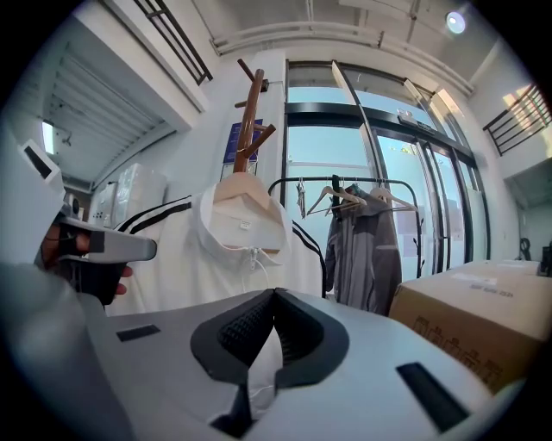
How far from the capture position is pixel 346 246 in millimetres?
757

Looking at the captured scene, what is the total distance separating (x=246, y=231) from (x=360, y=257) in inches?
26.98

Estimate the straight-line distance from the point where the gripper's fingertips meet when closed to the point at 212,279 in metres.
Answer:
0.12

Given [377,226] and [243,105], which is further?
[377,226]

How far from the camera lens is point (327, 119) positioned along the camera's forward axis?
4.140 ft

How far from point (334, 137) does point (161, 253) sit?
174.8cm

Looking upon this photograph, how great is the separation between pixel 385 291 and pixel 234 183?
738mm

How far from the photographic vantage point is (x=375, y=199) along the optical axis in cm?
58.4

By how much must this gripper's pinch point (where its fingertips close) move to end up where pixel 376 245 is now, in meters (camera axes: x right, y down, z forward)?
(0.495, 0.055, 0.433)

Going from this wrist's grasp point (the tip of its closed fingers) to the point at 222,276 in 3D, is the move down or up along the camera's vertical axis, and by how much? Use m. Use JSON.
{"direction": "down", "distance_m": 0.033}

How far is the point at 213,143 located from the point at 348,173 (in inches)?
53.50

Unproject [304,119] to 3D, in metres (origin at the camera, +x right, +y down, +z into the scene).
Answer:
(0.343, -1.252, 1.306)

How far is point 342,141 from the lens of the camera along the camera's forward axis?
1256mm

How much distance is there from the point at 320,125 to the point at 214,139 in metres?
1.22

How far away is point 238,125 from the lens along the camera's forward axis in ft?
3.33

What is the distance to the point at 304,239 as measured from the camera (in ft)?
0.99

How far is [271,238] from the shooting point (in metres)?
0.25

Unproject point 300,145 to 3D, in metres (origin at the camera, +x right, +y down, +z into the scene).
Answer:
(0.269, -0.860, 1.314)

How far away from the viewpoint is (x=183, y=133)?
118.1cm

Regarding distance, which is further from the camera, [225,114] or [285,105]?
[285,105]

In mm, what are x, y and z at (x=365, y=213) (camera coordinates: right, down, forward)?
(464, -51, 602)

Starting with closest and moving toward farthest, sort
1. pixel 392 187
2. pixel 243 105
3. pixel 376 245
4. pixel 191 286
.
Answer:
pixel 191 286 → pixel 243 105 → pixel 376 245 → pixel 392 187

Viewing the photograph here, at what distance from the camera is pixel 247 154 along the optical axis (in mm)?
264

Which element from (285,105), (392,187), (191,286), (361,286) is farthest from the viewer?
(285,105)

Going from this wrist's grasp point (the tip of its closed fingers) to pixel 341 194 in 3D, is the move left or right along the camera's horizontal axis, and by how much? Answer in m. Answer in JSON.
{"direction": "right", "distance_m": 0.394}

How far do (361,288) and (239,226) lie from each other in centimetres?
75.5

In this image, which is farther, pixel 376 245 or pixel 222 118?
pixel 222 118
